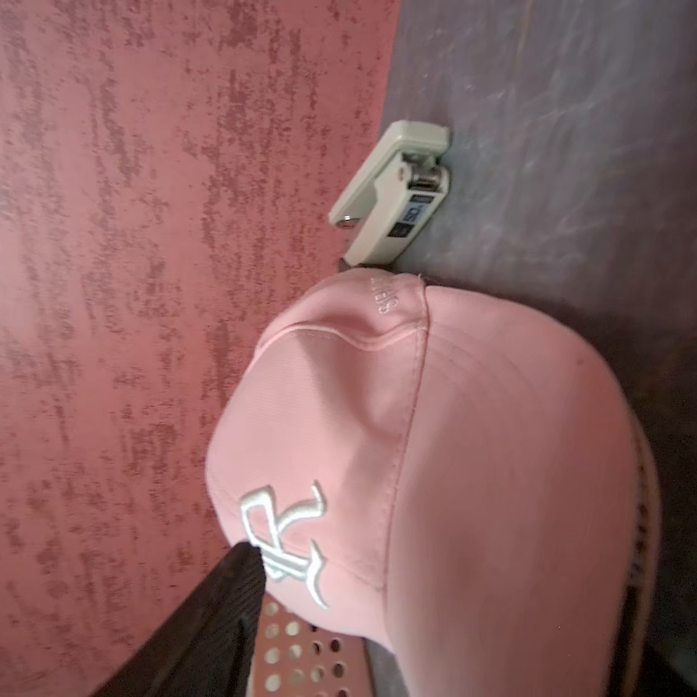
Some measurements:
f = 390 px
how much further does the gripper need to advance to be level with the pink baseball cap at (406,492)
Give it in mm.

17

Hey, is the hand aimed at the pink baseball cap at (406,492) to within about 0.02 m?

yes

